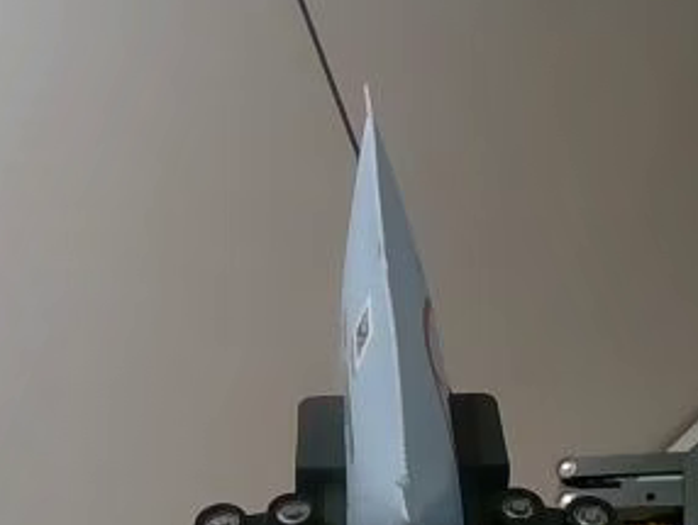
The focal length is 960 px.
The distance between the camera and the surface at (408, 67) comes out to 23.9 inches.
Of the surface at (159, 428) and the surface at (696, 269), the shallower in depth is the surface at (159, 428).
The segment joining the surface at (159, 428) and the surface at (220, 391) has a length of 1.7 inches.
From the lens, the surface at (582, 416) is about 29.3 inches away.
